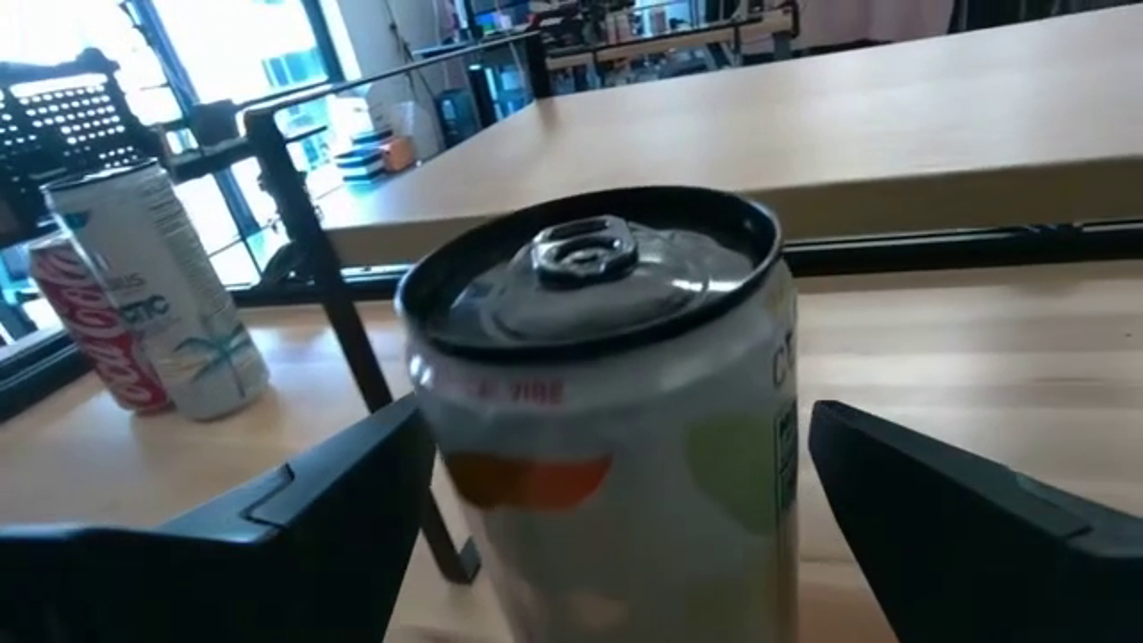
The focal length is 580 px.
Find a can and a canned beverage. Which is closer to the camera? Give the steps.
Can: pixel (116, 208), depth ~ 30.6 cm
Canned beverage: pixel (600, 313), depth ~ 8.3 cm
Depths: 8.3 < 30.6
Closer: canned beverage
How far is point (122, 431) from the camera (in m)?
0.382
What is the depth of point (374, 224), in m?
0.154
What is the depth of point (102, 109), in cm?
180.1
